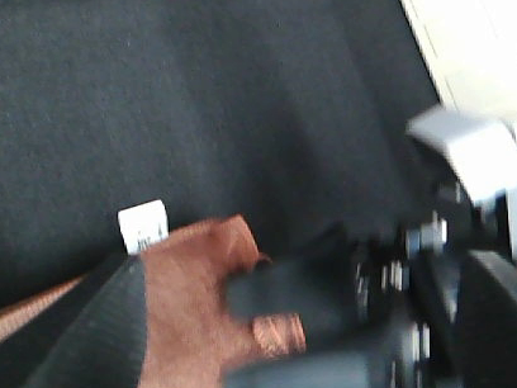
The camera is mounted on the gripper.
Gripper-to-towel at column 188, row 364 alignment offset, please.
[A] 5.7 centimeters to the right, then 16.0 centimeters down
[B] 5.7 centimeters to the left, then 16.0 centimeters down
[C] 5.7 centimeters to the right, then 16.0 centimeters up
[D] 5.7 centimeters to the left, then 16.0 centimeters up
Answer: B
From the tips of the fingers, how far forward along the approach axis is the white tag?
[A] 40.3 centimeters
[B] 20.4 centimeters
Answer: B
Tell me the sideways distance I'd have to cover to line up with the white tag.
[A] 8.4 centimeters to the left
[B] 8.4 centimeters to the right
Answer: A
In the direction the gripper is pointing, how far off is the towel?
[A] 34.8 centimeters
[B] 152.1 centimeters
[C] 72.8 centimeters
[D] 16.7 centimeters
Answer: D
